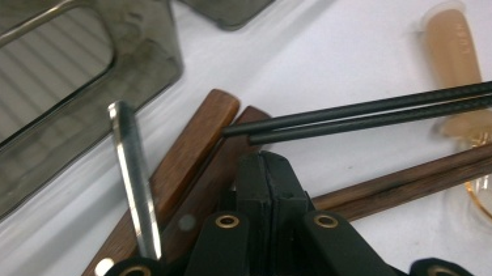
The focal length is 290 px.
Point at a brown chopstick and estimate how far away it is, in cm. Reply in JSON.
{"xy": [376, 195], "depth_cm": 11.3}
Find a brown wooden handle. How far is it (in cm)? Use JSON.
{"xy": [185, 158], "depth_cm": 12.0}
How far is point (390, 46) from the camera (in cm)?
16.5
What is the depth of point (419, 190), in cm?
11.4
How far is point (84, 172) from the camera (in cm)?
13.0
